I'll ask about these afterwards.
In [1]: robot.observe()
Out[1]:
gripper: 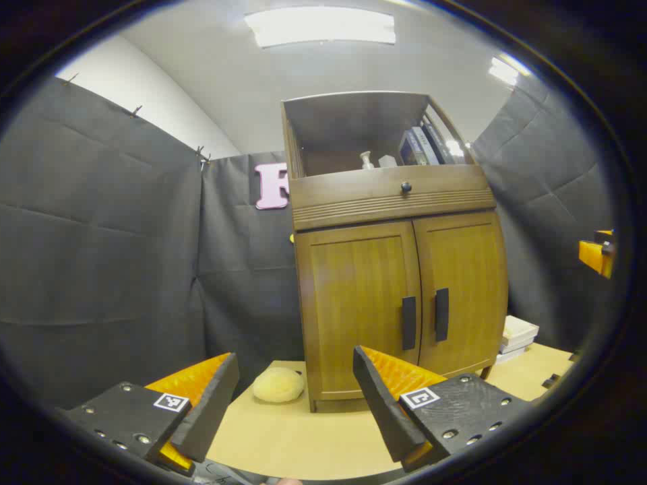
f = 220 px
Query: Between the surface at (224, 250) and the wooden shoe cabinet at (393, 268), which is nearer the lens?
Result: The wooden shoe cabinet at (393, 268).
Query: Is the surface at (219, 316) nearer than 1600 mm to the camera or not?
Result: Yes.
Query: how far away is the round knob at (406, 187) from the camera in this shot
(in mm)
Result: 476 mm.
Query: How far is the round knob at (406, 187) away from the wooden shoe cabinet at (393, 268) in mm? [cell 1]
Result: 217 mm.
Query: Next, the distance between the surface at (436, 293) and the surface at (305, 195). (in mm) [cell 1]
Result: 399 mm.
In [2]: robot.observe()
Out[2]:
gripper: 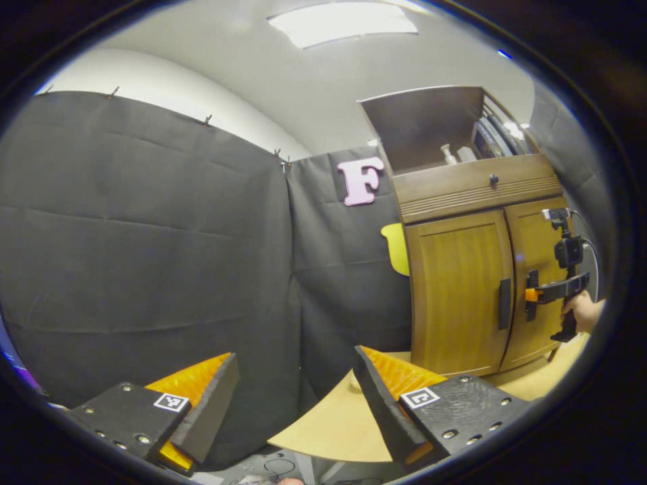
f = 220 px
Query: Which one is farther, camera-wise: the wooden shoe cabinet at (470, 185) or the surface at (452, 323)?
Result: The wooden shoe cabinet at (470, 185).
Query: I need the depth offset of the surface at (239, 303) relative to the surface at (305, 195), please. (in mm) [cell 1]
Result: 504 mm.
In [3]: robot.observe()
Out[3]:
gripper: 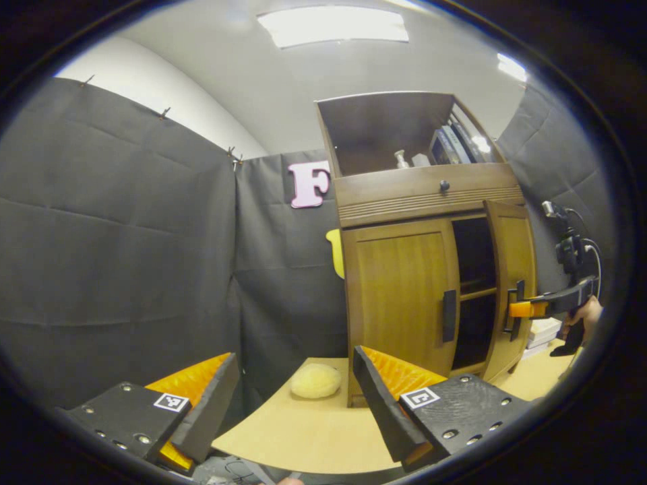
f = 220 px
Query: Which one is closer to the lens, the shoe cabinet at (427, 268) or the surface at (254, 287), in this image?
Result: The shoe cabinet at (427, 268).
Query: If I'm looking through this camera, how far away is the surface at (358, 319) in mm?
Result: 471 mm.
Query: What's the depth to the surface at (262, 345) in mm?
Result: 1048 mm.
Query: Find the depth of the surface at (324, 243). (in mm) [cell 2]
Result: 1172 mm.
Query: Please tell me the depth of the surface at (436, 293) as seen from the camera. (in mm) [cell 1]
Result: 424 mm.
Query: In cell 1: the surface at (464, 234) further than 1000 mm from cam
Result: No.
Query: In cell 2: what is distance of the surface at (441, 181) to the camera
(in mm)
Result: 528 mm.
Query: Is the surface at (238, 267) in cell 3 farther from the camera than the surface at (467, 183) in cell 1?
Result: Yes.
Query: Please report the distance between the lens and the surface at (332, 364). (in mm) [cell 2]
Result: 1052 mm.
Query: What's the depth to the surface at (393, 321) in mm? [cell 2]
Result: 965 mm.
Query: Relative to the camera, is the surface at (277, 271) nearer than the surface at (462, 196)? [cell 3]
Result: No.
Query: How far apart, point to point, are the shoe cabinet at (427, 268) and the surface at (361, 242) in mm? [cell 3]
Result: 173 mm.
